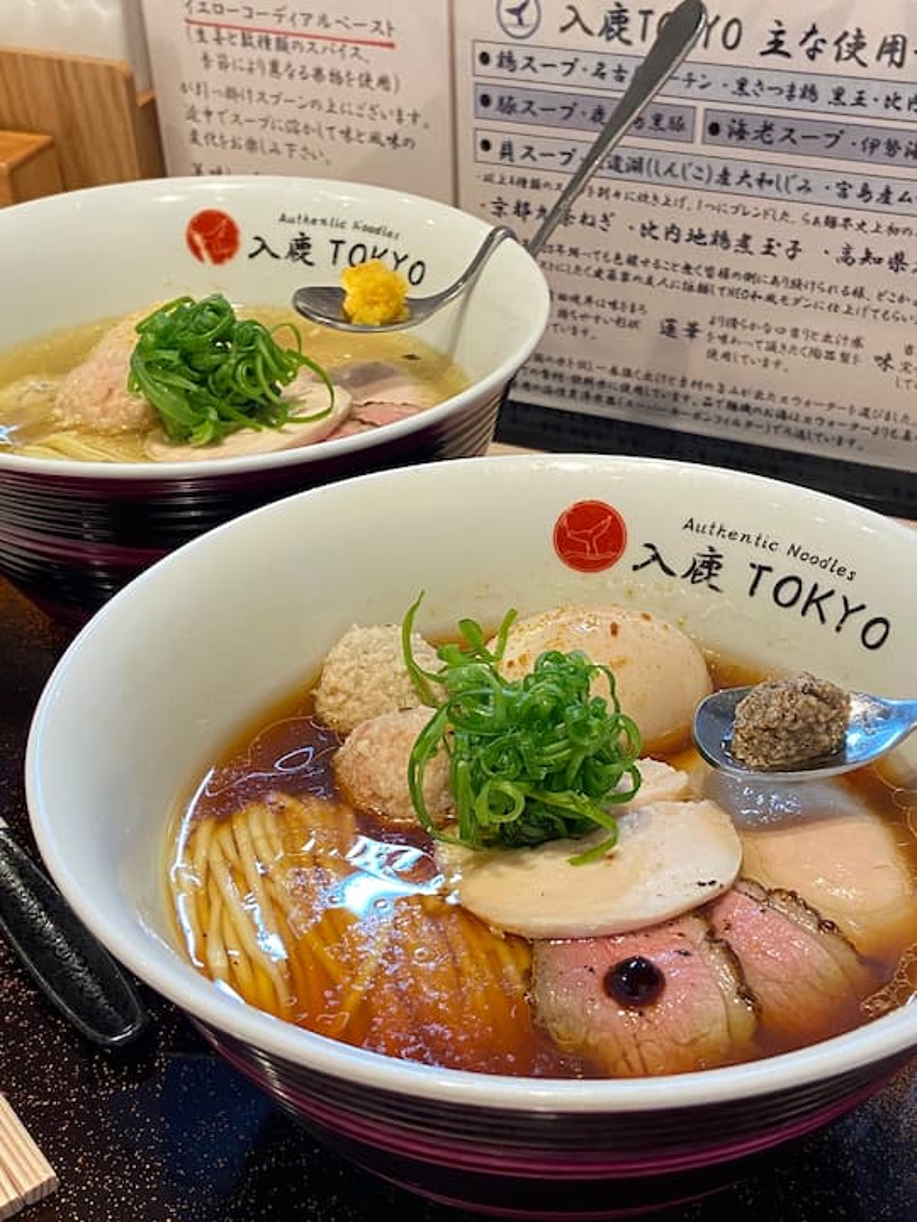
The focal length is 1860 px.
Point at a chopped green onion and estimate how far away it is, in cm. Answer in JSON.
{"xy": [522, 744], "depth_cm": 42.0}
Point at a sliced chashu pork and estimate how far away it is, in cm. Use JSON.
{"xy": [700, 985], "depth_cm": 39.9}
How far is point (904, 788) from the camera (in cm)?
45.7
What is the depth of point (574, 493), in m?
0.491
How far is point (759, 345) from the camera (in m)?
0.624
